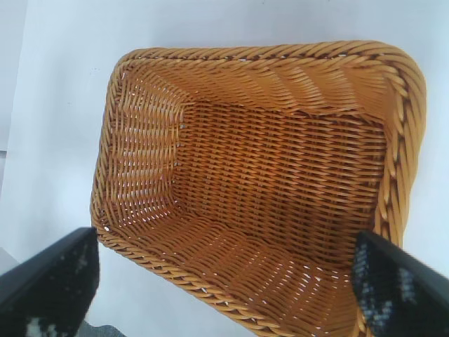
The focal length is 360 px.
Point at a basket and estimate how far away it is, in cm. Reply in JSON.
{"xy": [248, 161], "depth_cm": 34.3}
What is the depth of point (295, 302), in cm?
25.1
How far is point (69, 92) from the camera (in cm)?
54.0
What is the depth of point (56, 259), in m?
0.09
